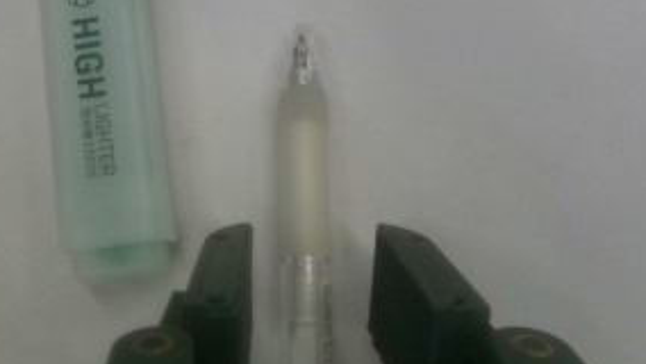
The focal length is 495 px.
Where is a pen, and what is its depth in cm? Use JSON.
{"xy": [303, 287], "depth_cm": 10.9}
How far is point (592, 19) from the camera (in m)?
0.119
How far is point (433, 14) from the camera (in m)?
0.120
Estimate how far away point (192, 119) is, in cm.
11.9
